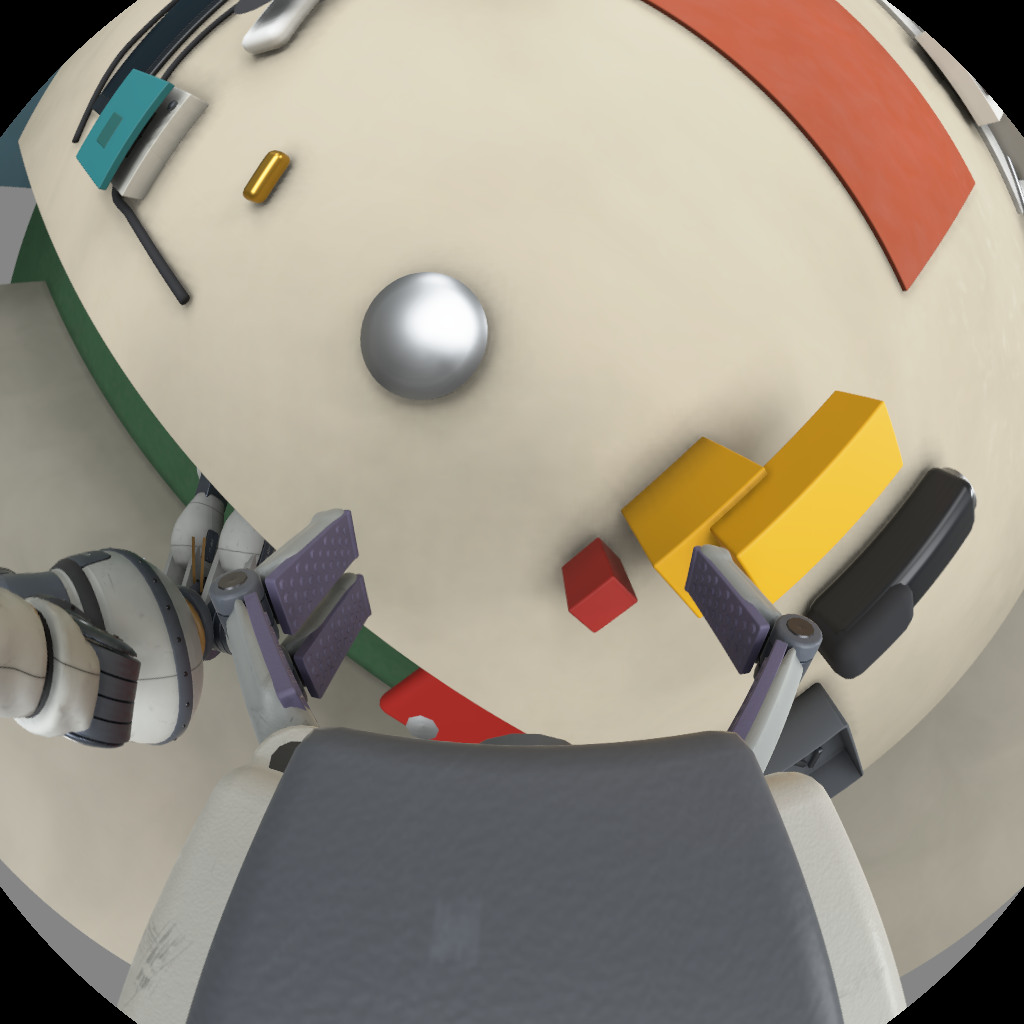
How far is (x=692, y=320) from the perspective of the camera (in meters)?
0.24

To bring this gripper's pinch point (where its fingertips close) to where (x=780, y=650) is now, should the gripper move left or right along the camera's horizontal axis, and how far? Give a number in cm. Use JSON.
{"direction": "right", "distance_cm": 6.0}

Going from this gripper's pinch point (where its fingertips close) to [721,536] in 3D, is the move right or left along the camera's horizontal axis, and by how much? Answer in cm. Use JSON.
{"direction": "right", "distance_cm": 11.0}

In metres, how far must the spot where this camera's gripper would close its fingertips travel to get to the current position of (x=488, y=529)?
0.17

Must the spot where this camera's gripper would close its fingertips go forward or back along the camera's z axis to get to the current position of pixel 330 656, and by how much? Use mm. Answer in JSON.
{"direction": "back", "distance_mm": 25}

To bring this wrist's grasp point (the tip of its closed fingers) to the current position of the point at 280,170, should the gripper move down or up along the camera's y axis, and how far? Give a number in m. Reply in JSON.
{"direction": "up", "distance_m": 0.299}

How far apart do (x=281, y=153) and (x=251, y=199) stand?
46 millimetres

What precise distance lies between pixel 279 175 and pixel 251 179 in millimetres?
24

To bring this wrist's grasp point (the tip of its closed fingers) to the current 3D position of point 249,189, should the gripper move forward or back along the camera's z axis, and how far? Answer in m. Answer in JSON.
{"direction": "forward", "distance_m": 0.045}

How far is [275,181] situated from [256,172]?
0.066ft

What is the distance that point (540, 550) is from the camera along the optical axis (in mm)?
311

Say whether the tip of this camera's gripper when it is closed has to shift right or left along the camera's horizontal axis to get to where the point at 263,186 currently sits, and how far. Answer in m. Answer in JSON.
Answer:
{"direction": "left", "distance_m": 0.205}

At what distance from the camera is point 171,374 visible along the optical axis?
0.26 metres

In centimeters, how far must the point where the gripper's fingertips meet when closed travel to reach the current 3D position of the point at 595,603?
13.2

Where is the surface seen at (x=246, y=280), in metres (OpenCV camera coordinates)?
(-0.225, -0.196, 0.227)

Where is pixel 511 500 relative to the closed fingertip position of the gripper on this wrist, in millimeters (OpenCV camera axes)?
(-5, -29, 164)

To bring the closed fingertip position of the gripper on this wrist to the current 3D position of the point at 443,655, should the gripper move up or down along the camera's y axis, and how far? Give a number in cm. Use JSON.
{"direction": "down", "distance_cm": 12.3}

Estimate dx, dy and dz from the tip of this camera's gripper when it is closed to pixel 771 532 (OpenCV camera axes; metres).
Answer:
(0.127, -0.009, 0.032)

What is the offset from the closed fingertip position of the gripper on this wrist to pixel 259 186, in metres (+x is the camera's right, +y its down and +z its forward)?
(-0.207, -0.281, 0.047)

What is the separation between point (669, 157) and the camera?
0.604ft
